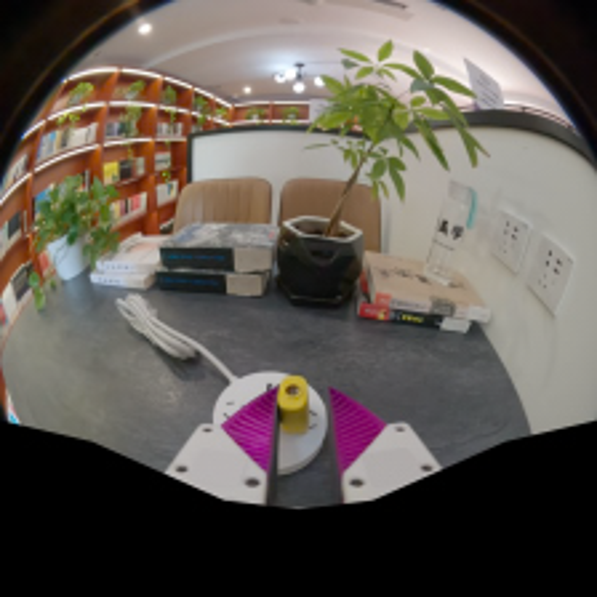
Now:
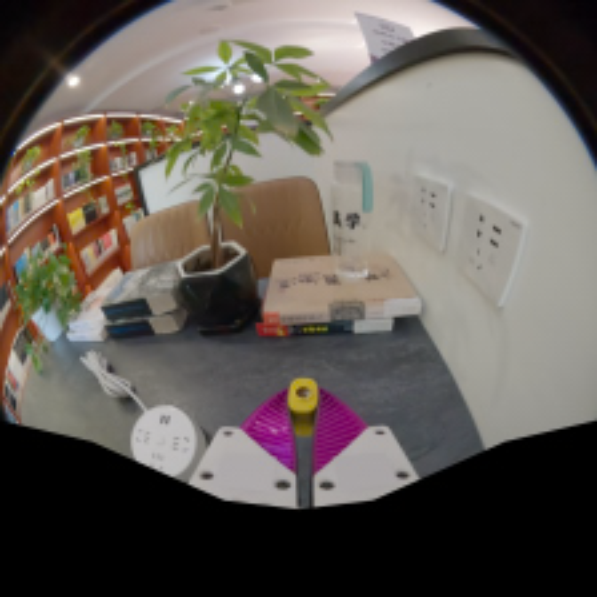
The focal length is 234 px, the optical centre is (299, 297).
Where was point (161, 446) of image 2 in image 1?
hidden
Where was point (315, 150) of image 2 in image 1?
[446, 165]
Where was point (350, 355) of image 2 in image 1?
[441, 346]
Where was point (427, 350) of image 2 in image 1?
[491, 353]
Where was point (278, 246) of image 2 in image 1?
hidden
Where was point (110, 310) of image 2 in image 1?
[173, 254]
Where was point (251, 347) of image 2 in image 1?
[351, 325]
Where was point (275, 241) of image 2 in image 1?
hidden
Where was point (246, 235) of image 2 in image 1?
hidden
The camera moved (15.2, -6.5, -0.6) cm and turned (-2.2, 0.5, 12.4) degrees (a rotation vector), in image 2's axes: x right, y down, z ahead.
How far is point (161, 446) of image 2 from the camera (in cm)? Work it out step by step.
In image 1: hidden, so can't triangulate
Depth ≈ 18.4 cm
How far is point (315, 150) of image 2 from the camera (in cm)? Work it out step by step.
In image 1: (446, 165)
Lens distortion: too large to triangulate
Depth ≈ 25.8 cm
